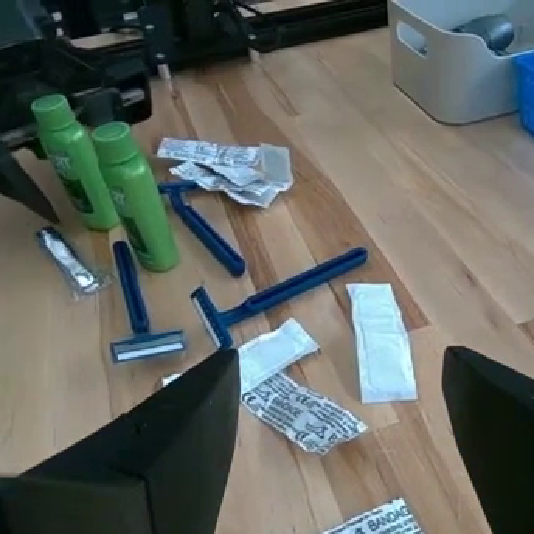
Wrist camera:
<question>For someone behind the camera facing the same way, is the white bin near <452, 75> on their left-hand side?</question>
<answer>no</answer>
<question>Would the small green bottle near <131, 183> get closer to the centre if the camera's view shifted right?</question>
<answer>no</answer>
